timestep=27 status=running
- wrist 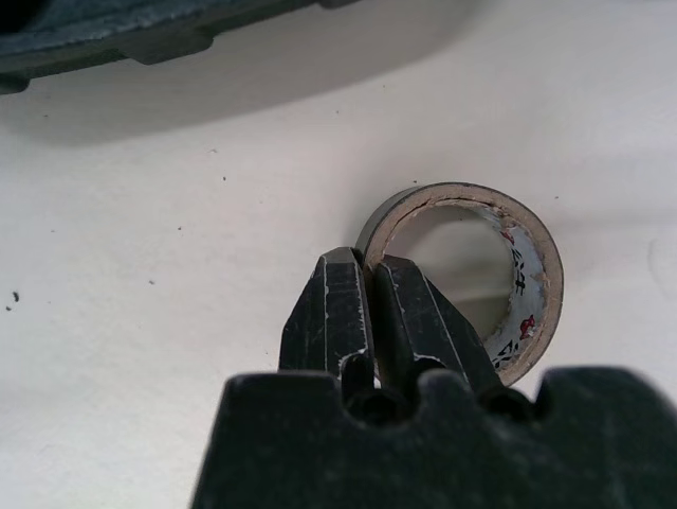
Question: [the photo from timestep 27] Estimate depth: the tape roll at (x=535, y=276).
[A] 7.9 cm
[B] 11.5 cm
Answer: B

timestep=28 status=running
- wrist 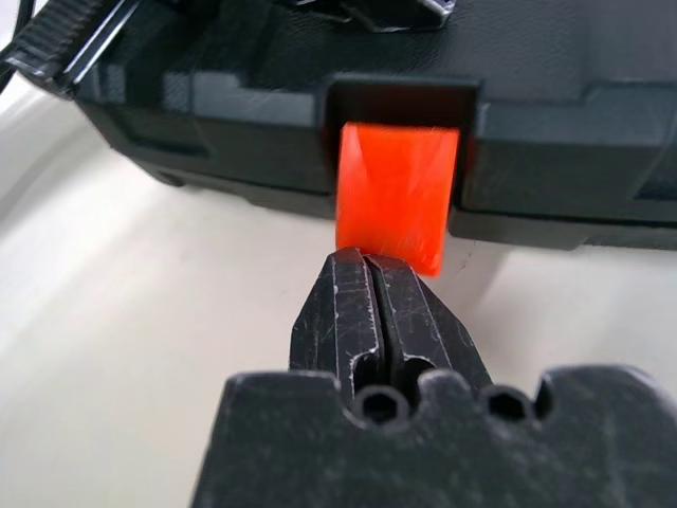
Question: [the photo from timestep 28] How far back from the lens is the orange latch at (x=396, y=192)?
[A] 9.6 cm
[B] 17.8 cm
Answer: A

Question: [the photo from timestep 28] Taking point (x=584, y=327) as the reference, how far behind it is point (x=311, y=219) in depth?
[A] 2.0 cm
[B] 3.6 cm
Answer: B

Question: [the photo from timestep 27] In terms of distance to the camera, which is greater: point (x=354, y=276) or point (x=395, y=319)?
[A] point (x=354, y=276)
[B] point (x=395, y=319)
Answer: A

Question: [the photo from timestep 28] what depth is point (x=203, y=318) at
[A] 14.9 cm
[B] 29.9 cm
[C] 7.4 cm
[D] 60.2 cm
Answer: A

